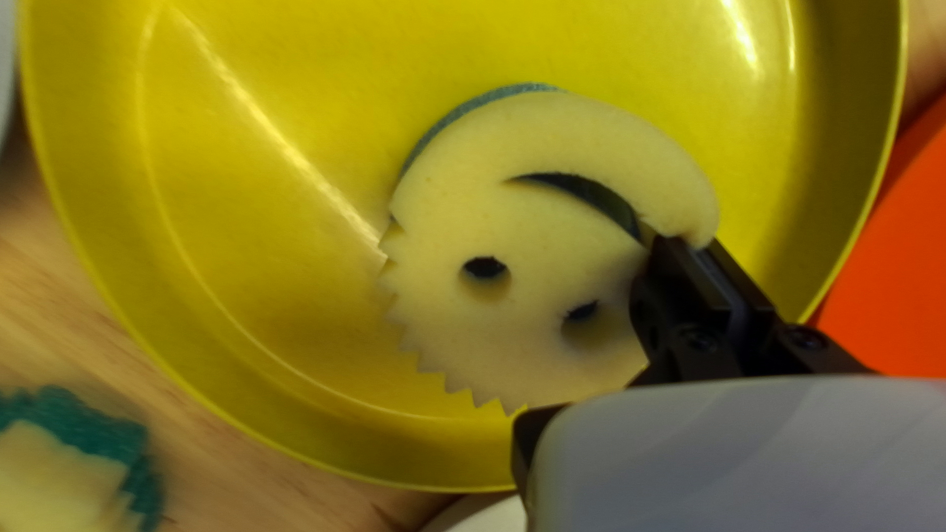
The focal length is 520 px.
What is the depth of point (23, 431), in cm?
17.8
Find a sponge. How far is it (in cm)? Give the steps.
Pixel: (507, 276)
Endpoints: (400, 179), (627, 298)
Apparent span = sqrt((627 - 400)^2 + (298 - 179)^2) = 256 px
True span ≈ 7.4 cm
Depth = focal length * true span / apparent span = 520 * 7.4 / 256 = 15.0 cm
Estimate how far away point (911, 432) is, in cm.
7.0
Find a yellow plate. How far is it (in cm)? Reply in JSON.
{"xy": [231, 115], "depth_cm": 16.2}
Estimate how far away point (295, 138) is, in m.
0.167
